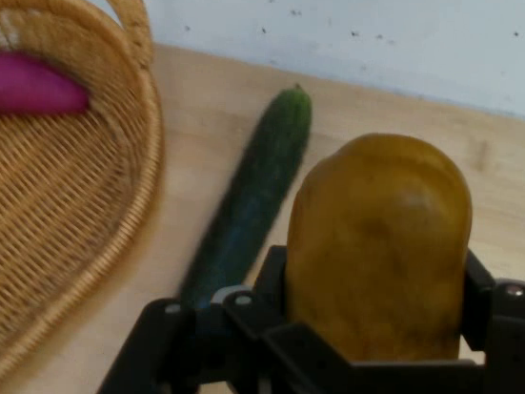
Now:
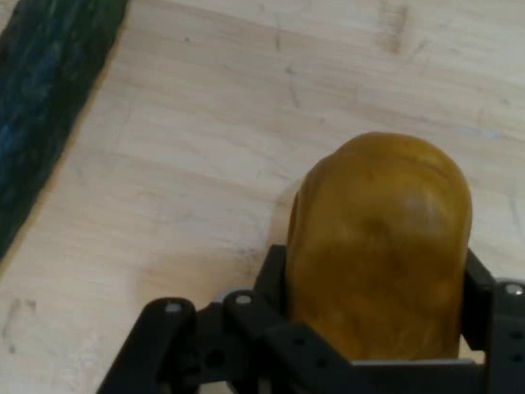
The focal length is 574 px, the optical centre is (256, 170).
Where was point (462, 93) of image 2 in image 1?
out of view
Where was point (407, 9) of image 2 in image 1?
[486, 143]
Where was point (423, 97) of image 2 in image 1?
[502, 199]
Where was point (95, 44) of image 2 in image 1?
[296, 166]
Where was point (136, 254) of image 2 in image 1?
hidden
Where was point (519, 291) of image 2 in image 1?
on the gripper
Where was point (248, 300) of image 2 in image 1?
on the gripper
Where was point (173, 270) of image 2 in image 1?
hidden
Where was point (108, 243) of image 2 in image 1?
hidden
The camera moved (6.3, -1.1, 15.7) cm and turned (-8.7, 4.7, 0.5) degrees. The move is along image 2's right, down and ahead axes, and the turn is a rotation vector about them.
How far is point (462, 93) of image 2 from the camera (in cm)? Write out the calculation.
Same point in image 1: out of view, so can't triangulate
Estimated depth: about 25.4 cm
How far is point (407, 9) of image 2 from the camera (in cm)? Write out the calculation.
Same point in image 1: (486, 143)
Lens distortion: small
Without the rotation = (486, 143) rotated by (8.7, -4.7, -0.5) degrees = (436, 55)
Parallax in y = 55 - 9 = 46 px
Pixels from centre = 55 - 170 = -115 px
Depth = (focal length * move down - pixels from centre * move ahead) / parallax = (574 * (-1.1) - (-115) * 15.7) / 46 = (-631.4 - (-1805.5)) / 46 = 1174.1 / 46 = 25.5 cm
